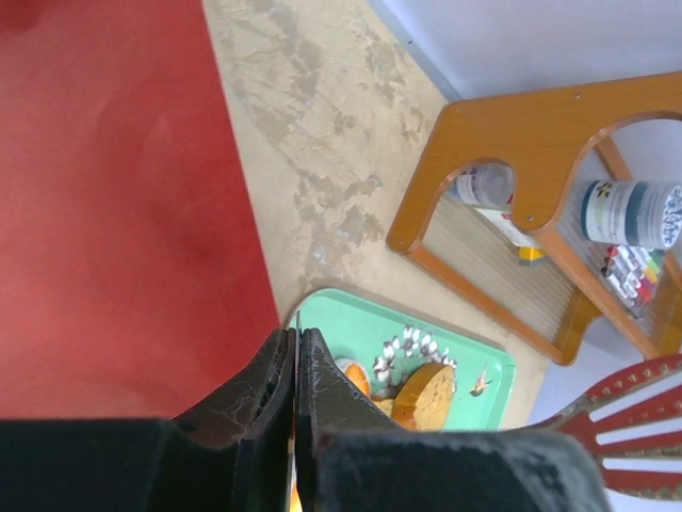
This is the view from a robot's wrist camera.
<question>Pick the nearer of the spot at [569, 58] and the spot at [400, 303].
(A) the spot at [569, 58]
(B) the spot at [400, 303]</question>
<answer>A</answer>
<question>how far is the spot at [113, 121] from the spot at [604, 298] in real life
(A) 21 inches
(B) 39 inches</question>
<answer>A</answer>
<question>Say whether the spot at [453, 60] sits closer to the lens than the spot at [503, 444] does.
(A) No
(B) Yes</question>
<answer>A</answer>
<question>What is the depth value of the spot at [113, 121]?
(A) 10 inches
(B) 42 inches
(C) 21 inches</question>
<answer>A</answer>
<question>Tell me the distance from the viewpoint to the spot at [671, 268].
(A) 54 inches
(B) 7 inches
(C) 13 inches
(D) 27 inches</question>
<answer>D</answer>
<question>Please report the distance between the lens and the spot at [604, 298].
(A) 21 inches
(B) 13 inches</question>
<answer>A</answer>
